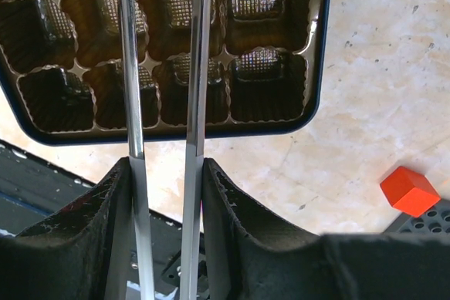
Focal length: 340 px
Operator: gripper axis vs the brown compartment insert at (56, 96): inside 40 millimetres?
Robot: no
Operator: How far must the end effector move forward until its tips are level with the brown compartment insert at (56, 96) in mm? Leave out the unit.
Robot: 83
